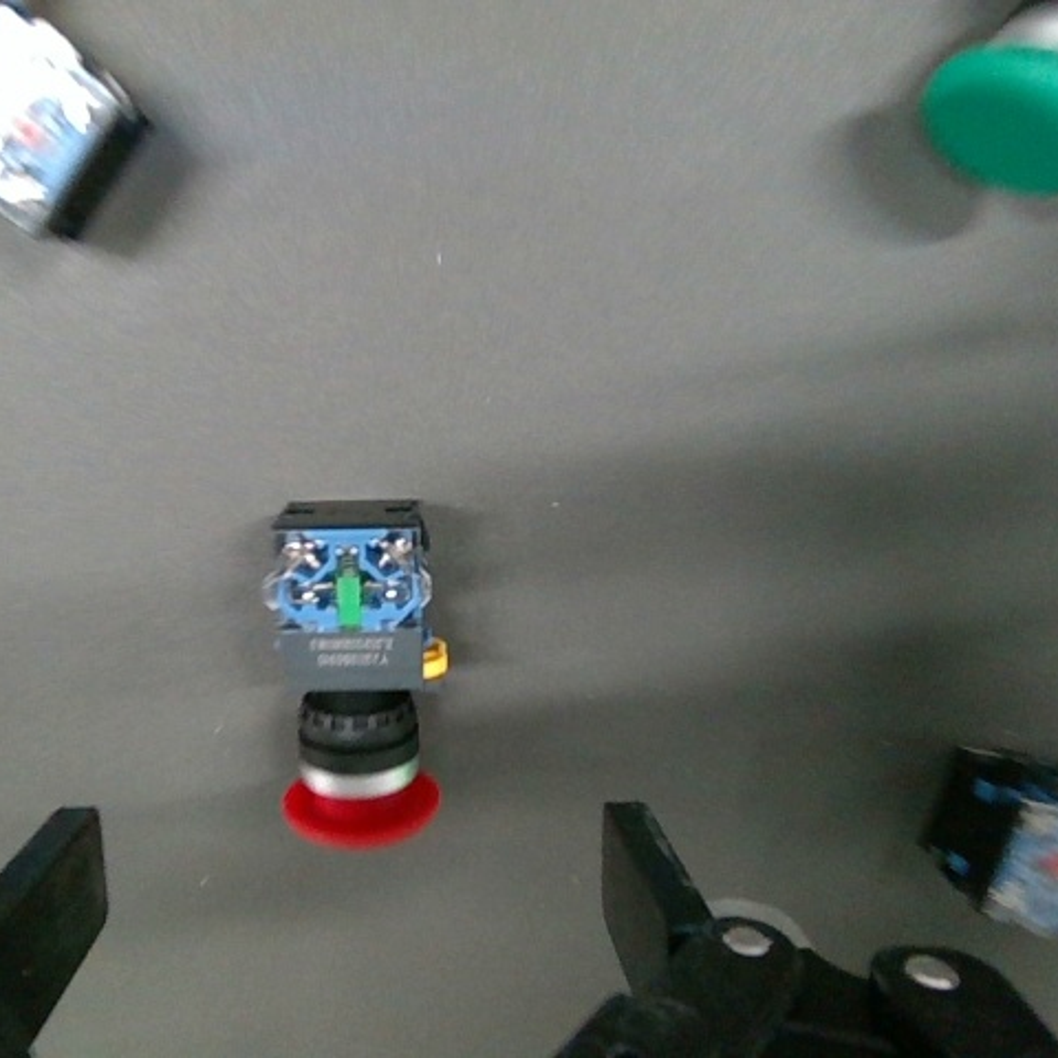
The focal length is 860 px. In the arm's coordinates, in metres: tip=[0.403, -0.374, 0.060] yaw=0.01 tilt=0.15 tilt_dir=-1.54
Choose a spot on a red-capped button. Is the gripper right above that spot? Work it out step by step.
Red-capped button: pixel (353, 662)
Going straight down, the gripper lands at: (365, 767)
Gap right in the image ≈ -0.003 m
Gap up in the image ≈ 0.025 m
Image right, in the arm's axes = (cos(yaw), sin(yaw)) = (cos(0.01), sin(0.01)) = (1.000, 0.010)
Image up, in the arm's axes = (-sin(yaw), cos(yaw)) = (-0.010, 1.000)
Move = gap right * image right + gap up * image up = -0.003 * (1.000, 0.010) + 0.025 * (-0.010, 1.000) = (-0.003, 0.025) m
Target = tip + move = (0.403, -0.374) + (-0.003, 0.025) = (0.400, -0.349) m
Distance to move = sqrt((-0.003)^2 + 0.025^2) = 0.025 m
Lined up (within 0.02 m)? 0.025 >= 0.02, so no
